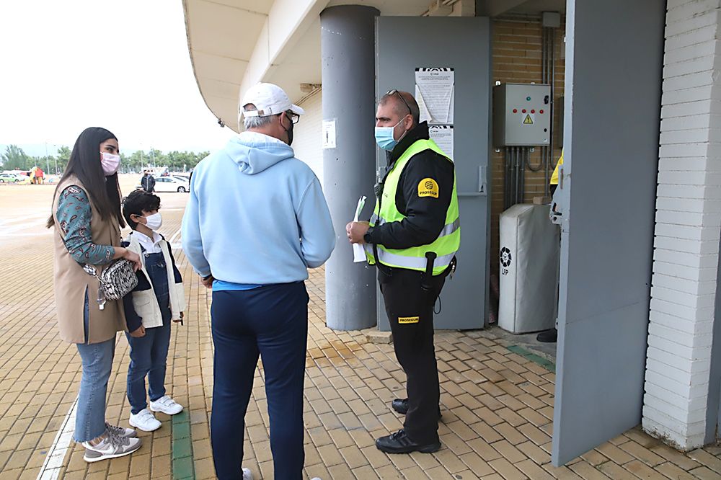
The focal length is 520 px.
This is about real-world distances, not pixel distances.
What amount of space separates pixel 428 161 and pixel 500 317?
2828 millimetres

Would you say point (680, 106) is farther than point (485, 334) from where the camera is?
No

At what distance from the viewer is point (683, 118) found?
8.66ft

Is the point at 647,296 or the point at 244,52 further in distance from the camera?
the point at 244,52

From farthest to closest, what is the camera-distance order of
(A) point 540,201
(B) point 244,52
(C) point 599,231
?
(B) point 244,52, (A) point 540,201, (C) point 599,231

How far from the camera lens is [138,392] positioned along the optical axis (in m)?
3.22

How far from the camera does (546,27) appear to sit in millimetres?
5102

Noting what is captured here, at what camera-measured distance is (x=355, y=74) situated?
4766mm

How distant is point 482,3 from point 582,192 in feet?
10.4

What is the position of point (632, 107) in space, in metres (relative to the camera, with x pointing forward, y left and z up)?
(2.66, -1.40, 0.68)

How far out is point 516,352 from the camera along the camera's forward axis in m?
4.43

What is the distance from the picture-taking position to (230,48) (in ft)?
30.5

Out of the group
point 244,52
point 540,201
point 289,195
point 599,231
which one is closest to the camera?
point 289,195

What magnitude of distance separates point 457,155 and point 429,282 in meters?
2.25

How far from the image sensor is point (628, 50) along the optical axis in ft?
8.50

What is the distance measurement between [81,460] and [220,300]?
163cm

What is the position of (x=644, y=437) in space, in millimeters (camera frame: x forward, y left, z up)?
(2939, -1612, -1118)

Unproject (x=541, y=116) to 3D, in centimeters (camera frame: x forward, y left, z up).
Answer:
(504, -176, 120)

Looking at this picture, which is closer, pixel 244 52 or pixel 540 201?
pixel 540 201

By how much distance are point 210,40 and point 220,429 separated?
8112 mm

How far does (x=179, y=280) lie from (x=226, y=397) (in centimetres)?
124

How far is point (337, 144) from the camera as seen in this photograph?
4.87 m

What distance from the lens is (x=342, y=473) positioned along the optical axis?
277 centimetres
